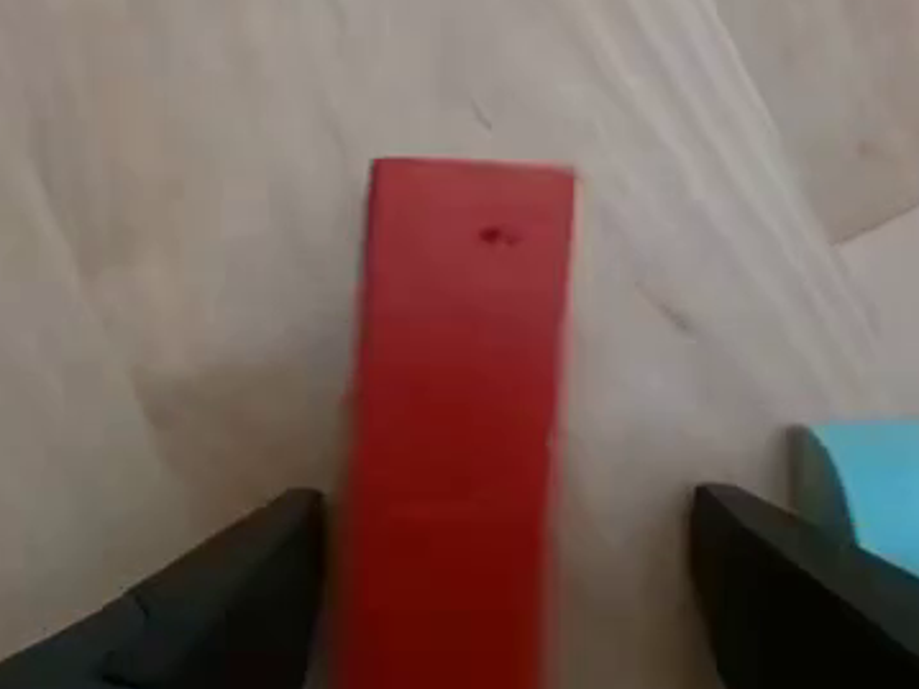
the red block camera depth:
9.2 cm
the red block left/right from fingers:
Left: 1.0 cm
